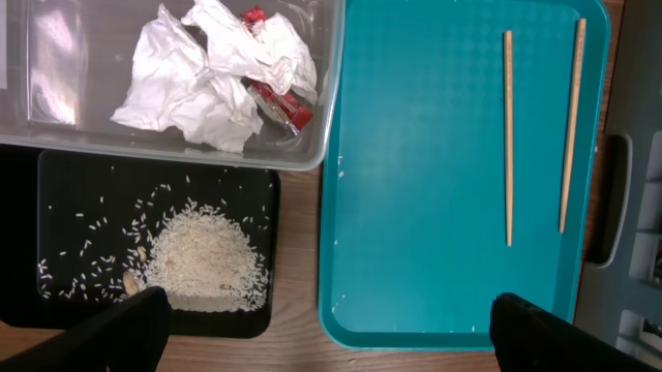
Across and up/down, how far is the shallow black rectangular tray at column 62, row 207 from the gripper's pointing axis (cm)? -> Left 29.0 cm and down 10.4 cm.
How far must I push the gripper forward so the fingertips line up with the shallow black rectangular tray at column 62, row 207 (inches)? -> 9.4 in.
